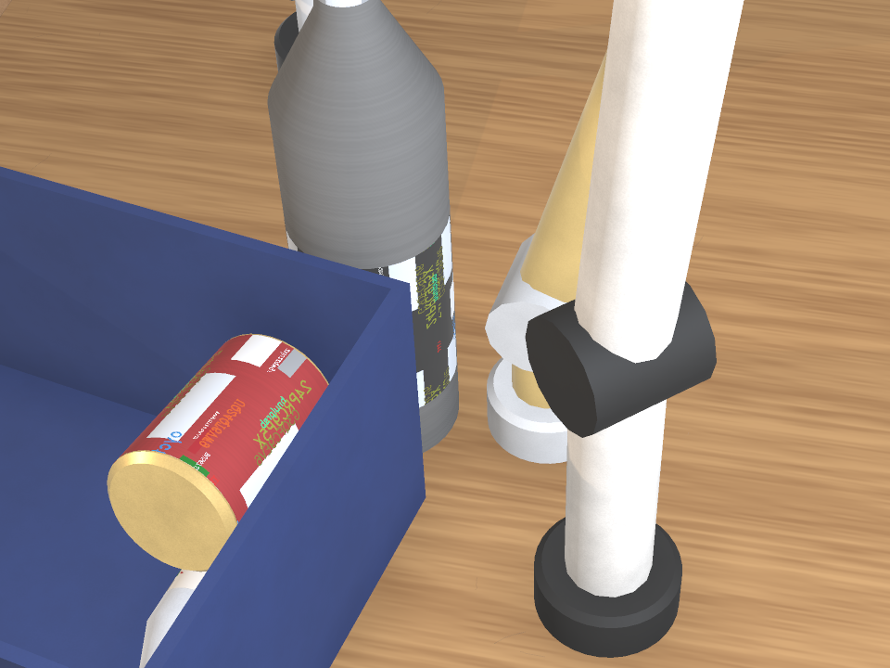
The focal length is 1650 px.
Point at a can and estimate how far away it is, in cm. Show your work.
Location: (213, 449)
Edge pixels: (141, 546), (276, 339)
Apparent size = √((276 − 141)² + (546 − 339)²) = 247 px
Real size ≈ 12.5 cm
Distance = focal length × real size / apparent size = 1650 × 12.5 / 247 = 83.5 cm
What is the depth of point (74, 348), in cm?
97.0
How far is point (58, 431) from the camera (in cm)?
97.8
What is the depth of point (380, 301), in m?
0.822
